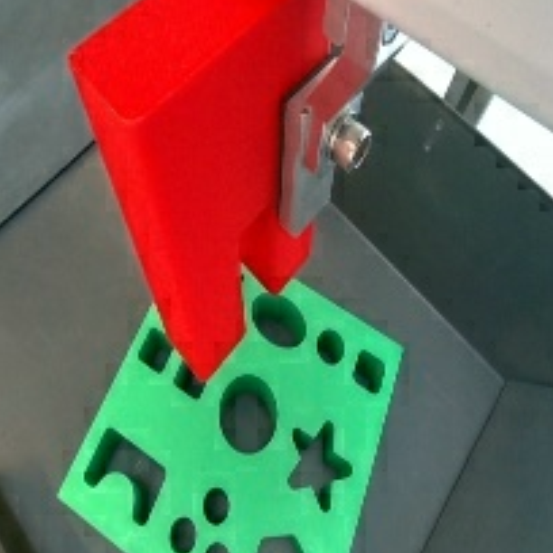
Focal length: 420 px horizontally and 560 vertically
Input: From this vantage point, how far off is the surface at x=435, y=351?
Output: 0.472m
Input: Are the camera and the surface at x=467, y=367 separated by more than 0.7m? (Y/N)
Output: N
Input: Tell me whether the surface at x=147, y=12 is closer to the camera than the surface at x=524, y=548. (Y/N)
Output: Y
